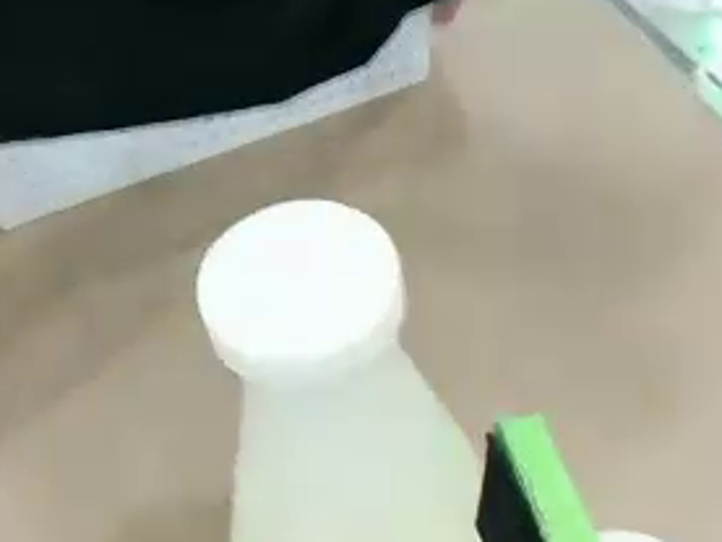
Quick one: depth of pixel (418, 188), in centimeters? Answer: From the viewpoint of this photo, pixel (418, 188) is 49.2 cm away.
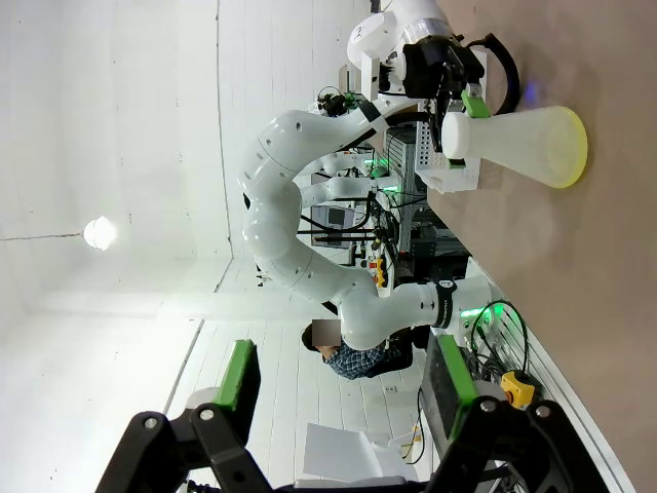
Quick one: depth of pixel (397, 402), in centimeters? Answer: From the viewpoint of this photo, pixel (397, 402) is 288.8 cm away.
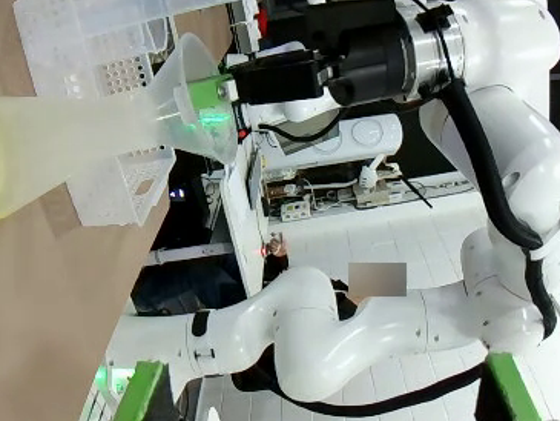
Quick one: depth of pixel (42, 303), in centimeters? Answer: From the viewpoint of this photo, pixel (42, 303) is 50.3 cm away.
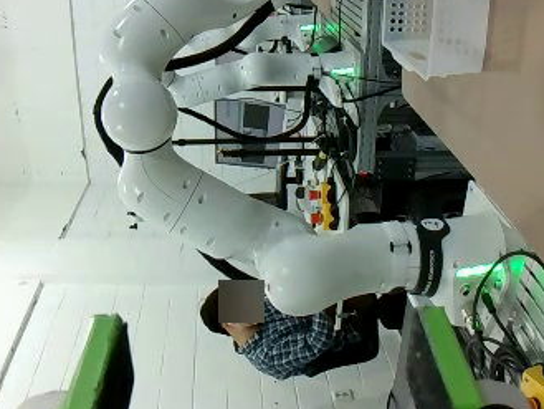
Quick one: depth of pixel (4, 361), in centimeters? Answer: From the viewpoint of this photo, pixel (4, 361) is 314.4 cm away.
